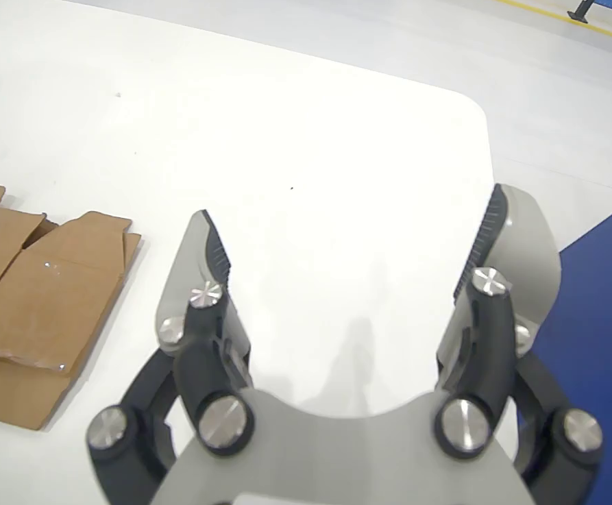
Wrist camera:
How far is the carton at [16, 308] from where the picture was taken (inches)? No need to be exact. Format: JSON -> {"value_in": 11}
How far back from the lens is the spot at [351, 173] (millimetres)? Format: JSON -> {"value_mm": 363}
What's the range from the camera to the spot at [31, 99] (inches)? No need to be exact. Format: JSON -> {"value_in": 15}
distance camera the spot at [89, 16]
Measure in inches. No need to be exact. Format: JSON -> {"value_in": 19}
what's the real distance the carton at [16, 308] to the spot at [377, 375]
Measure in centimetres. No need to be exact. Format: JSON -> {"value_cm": 28}
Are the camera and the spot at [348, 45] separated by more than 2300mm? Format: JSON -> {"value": false}
